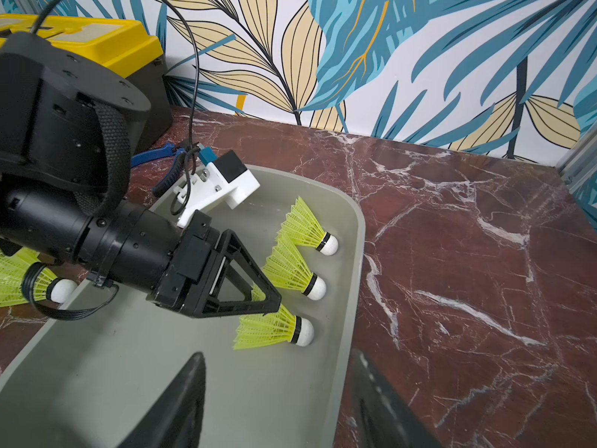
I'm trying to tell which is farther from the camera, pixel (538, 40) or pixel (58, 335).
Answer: Pixel (538, 40)
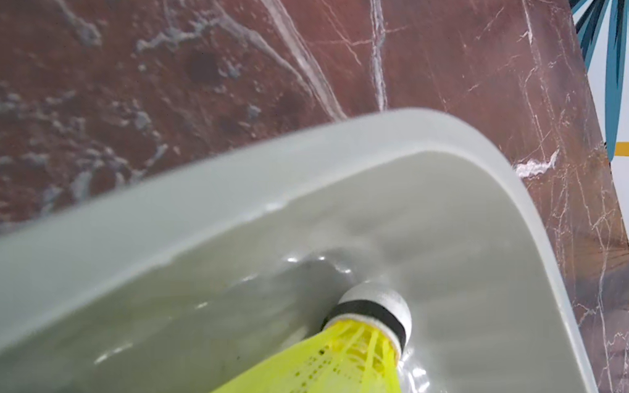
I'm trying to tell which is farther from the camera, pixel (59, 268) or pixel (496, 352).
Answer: Pixel (496, 352)
